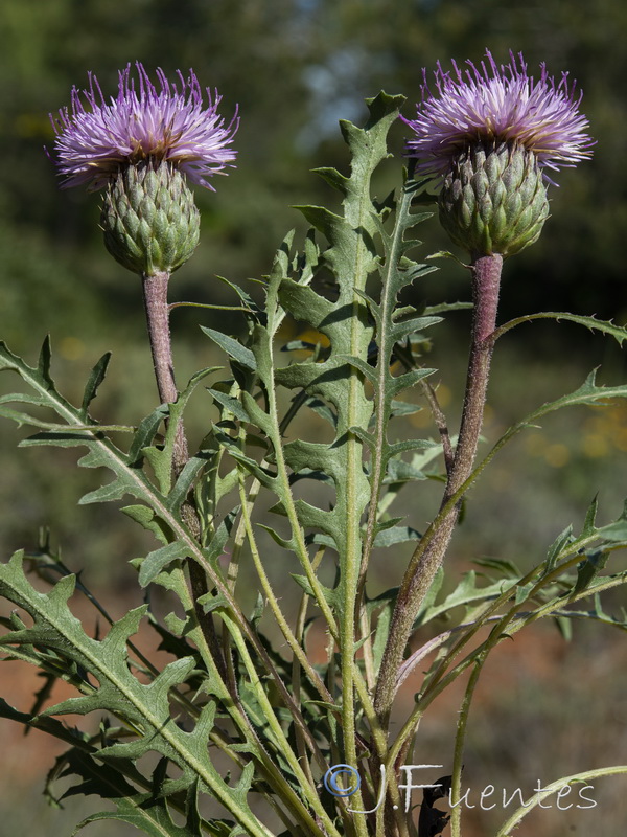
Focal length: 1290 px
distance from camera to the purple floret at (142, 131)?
The depth of the purple floret at (142, 131) is 330 mm.

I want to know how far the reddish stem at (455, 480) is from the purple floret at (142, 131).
The distance of the reddish stem at (455, 480) from the purple floret at (142, 131) is about 119 mm.

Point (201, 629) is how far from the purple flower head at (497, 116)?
Going straight from the purple flower head at (497, 116) to point (201, 629) covers 144 mm.

